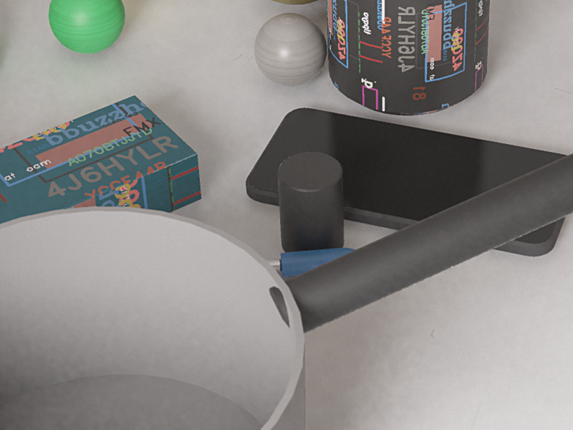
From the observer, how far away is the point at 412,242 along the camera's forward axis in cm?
66.1

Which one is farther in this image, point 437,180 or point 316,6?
point 316,6

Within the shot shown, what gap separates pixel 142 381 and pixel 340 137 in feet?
0.634

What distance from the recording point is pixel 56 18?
3.075 ft

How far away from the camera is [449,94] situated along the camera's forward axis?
0.892 m

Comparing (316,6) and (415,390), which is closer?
(415,390)

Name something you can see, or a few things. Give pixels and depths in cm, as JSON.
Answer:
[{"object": "ball", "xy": [290, 49], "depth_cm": 90.0}]

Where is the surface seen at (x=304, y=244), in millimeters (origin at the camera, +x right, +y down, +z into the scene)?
(9, 14, 806)

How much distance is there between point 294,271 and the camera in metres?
0.799

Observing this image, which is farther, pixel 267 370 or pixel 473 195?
pixel 473 195

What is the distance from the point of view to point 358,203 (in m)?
0.834

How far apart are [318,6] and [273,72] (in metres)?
0.097

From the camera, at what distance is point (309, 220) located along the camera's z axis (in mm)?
796

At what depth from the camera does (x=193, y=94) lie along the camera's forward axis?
0.925 meters

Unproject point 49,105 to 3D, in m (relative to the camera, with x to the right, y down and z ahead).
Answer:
(-0.128, -0.059, 0.923)

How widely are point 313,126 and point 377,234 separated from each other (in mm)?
85

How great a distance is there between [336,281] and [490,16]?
0.360 meters

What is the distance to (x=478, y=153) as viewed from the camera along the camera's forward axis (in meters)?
0.861
